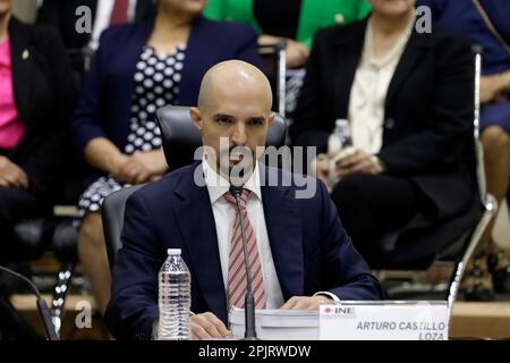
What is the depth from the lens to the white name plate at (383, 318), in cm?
442.2
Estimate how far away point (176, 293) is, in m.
4.92
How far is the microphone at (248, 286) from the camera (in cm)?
451.6
